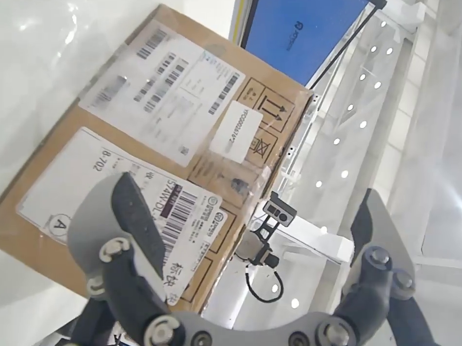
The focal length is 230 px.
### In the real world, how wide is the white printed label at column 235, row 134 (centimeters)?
It's about 3.0 centimeters across.

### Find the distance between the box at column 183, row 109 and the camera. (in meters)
Somewhere near 0.185 meters.

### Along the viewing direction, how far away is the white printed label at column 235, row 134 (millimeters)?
The camera is 197 millimeters from the white printed label at column 235, row 134.

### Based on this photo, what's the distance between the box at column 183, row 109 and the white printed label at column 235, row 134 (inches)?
That's roughly 1.8 inches.

